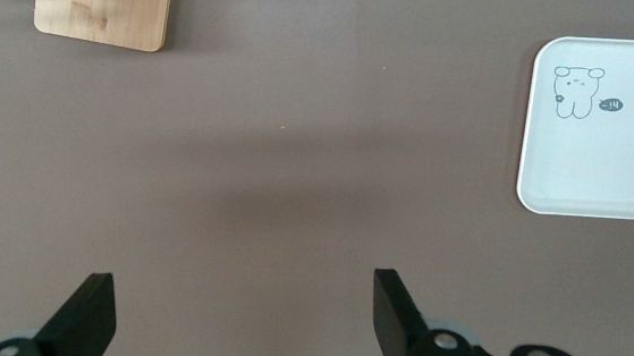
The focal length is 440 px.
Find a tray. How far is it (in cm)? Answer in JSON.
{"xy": [577, 158], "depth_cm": 54.0}
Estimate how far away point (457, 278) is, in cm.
57.0
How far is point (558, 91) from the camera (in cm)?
52.9
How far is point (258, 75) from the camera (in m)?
0.543
